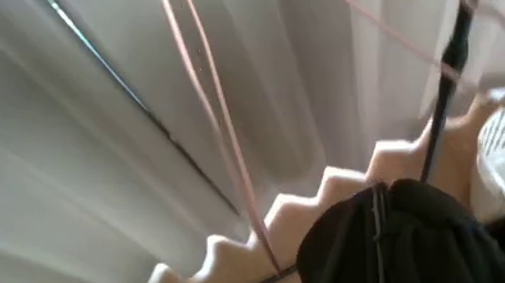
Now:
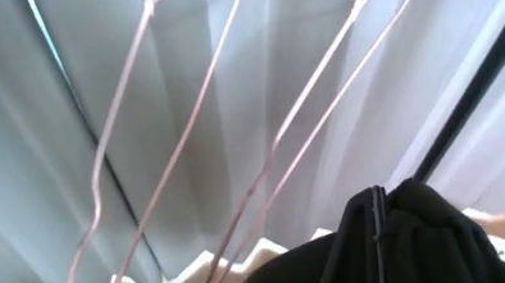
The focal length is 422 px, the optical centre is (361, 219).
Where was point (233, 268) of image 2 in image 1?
[310, 202]
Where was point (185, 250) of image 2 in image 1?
[261, 197]
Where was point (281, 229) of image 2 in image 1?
[341, 151]
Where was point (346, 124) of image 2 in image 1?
[371, 18]
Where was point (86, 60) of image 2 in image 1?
[109, 31]
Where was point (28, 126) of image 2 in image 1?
[88, 117]
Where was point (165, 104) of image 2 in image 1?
[193, 55]
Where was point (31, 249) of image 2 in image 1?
[134, 231]
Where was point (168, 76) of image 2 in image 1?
[185, 23]
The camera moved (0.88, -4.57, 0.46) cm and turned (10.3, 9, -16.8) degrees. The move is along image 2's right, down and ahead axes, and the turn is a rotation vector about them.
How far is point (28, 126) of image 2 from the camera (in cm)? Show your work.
In image 1: (88, 117)
Lens distortion: too large to triangulate
Depth ≈ 64.3 cm
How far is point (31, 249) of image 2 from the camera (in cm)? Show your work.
In image 1: (134, 231)
Lens distortion: too large to triangulate
Depth ≈ 87.2 cm
